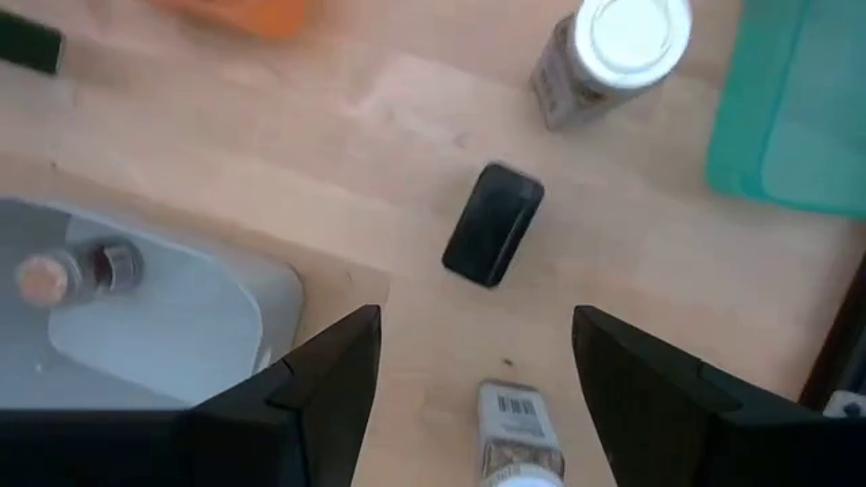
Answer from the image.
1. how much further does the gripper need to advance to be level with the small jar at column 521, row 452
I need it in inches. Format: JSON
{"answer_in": 3.0}
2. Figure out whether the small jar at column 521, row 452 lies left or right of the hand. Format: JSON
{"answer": "right"}
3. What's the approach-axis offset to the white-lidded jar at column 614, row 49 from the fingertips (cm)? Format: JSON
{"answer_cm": 9.0}
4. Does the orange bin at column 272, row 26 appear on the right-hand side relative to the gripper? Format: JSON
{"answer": false}
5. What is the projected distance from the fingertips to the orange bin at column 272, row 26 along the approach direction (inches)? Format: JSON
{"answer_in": 8.0}
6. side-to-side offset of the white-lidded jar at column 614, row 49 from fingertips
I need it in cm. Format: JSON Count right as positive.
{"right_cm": 6.0}
